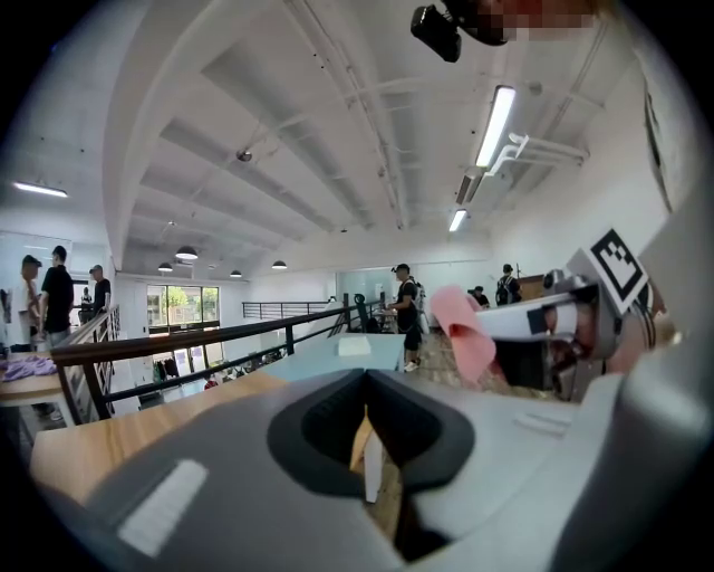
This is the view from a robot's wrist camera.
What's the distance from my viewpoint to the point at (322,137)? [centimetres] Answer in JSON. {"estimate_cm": 230.4}
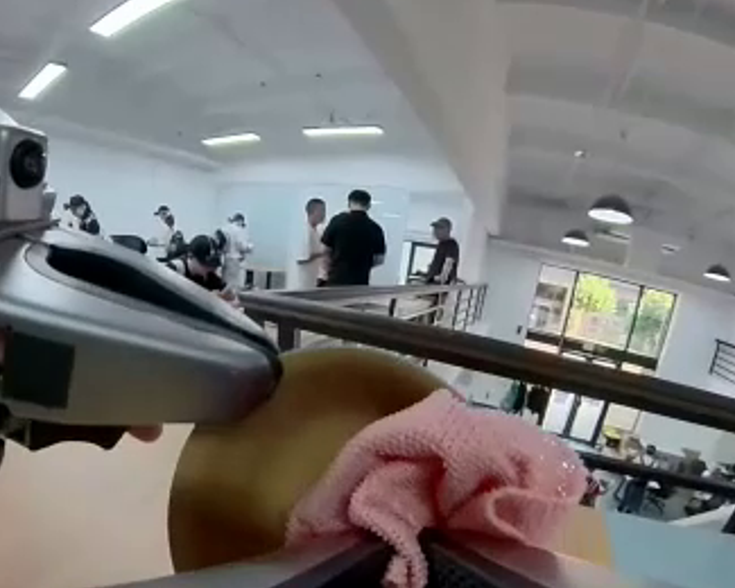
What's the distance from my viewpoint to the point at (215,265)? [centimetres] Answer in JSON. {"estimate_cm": 229.5}
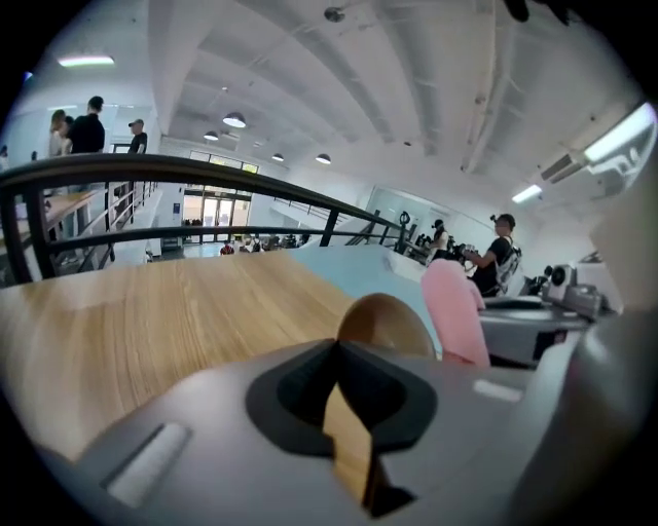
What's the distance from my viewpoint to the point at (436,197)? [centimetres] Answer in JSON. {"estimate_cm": 437.5}
